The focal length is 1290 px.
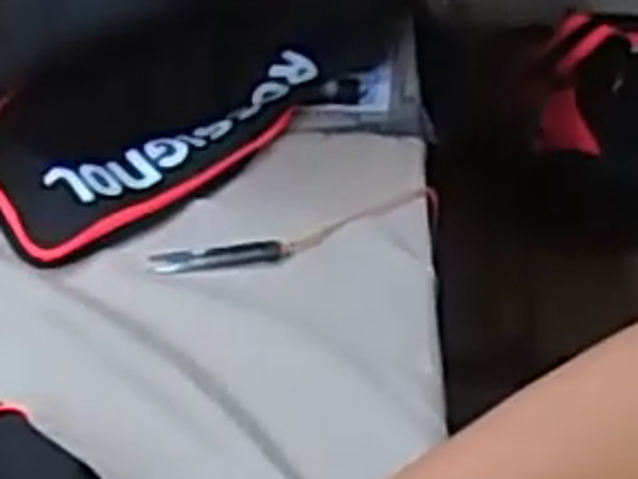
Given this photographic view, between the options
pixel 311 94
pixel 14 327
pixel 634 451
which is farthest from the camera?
pixel 311 94

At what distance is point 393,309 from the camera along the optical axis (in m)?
0.919

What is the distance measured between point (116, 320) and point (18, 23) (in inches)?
9.84

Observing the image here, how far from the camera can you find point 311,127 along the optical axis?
1.082 meters

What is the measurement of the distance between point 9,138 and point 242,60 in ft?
0.688

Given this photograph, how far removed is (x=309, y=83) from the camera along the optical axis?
3.641 ft

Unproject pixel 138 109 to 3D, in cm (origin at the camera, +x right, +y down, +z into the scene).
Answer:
(-14.7, -10.6, 103.9)

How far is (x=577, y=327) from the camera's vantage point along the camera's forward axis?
1.826 metres

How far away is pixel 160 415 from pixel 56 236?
201 mm

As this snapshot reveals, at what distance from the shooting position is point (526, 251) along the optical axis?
175.5 centimetres

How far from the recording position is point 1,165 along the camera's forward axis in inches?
38.92

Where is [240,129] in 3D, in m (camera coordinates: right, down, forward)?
(-0.066, -0.091, 1.065)

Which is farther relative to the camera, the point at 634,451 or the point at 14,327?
the point at 14,327

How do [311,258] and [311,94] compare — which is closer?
[311,258]

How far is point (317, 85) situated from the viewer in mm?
1115

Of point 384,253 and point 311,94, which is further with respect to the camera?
point 311,94

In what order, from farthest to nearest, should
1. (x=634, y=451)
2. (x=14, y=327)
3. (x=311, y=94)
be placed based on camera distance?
1. (x=311, y=94)
2. (x=14, y=327)
3. (x=634, y=451)

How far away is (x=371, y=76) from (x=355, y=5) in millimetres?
67

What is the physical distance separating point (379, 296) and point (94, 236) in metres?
0.224

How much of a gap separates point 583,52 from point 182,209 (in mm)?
1218

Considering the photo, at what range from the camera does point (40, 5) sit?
0.975 meters

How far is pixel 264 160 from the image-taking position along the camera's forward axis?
1043mm

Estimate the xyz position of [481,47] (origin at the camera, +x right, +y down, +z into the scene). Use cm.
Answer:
(24.7, -29.4, 200.4)
